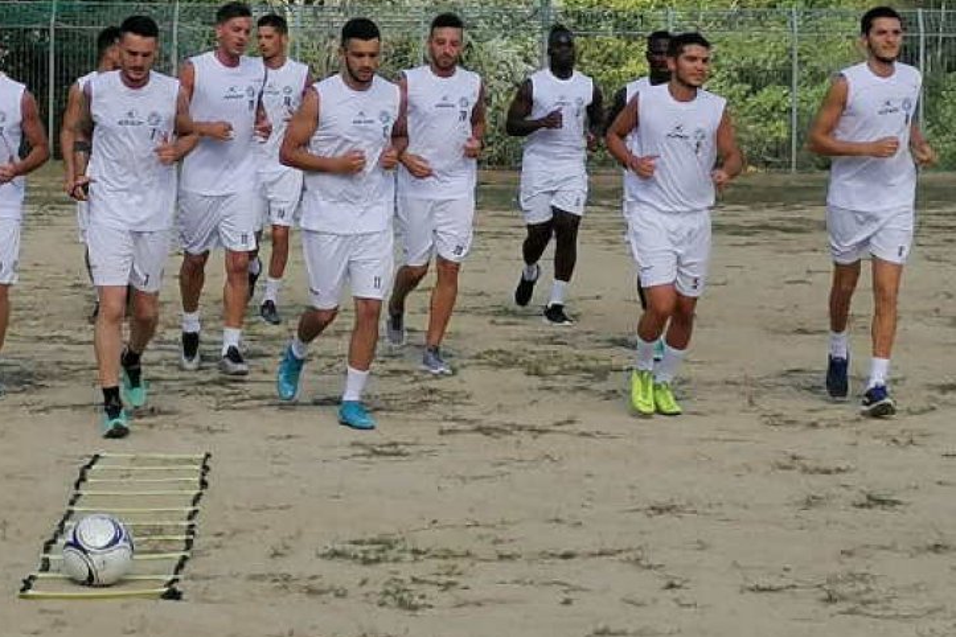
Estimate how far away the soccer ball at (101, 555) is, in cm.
841.4
